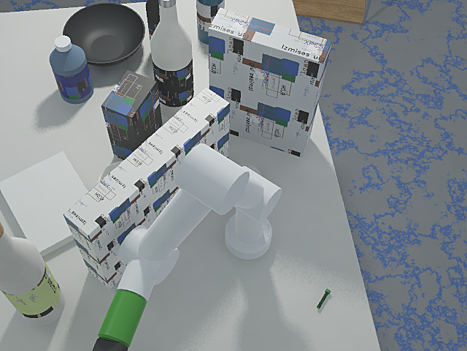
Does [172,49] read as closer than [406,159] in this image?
Yes

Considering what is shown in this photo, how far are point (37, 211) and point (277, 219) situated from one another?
0.443 meters

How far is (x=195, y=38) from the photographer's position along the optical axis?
54.94 inches

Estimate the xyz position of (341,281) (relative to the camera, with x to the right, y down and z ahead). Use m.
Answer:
(0.193, 0.189, 1.107)

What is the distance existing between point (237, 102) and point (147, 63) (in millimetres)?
290

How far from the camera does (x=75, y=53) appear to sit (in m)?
1.204

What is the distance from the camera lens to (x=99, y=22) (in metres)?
1.387

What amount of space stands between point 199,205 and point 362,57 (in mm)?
1763

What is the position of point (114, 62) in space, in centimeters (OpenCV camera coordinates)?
(-24.6, -23.4, 129.2)

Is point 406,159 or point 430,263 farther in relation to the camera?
point 406,159

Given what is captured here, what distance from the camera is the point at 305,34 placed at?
3.378 feet

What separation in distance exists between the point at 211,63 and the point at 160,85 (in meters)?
0.146

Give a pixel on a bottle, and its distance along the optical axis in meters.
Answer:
(71, 71), 1.207 meters

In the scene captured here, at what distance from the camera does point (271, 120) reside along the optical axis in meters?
1.174

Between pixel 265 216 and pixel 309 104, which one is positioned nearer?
pixel 265 216

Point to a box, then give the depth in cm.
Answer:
(267, 79), 108.1 cm

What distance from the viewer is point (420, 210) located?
2064 millimetres

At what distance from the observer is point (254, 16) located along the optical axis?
56.49 inches

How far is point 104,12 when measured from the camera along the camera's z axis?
1382 millimetres
